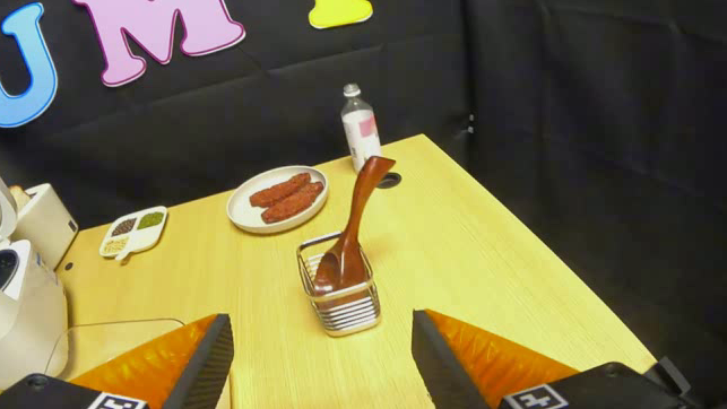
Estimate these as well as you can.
<question>what depth is the pale shallow box at (118, 338) at</question>
<answer>Somewhere near 415 mm.</answer>
<question>Which is further off, the wooden spoon at (355, 214) or the toaster at (48, 219)?</question>
<answer>The toaster is more distant.</answer>
<question>Estimate how far from the lens the point at (127, 249) is.</question>
<answer>That's 602 mm.</answer>
<question>How far is the point at (101, 259) from where the picture was taken?</question>
<answer>603 mm or so.</answer>
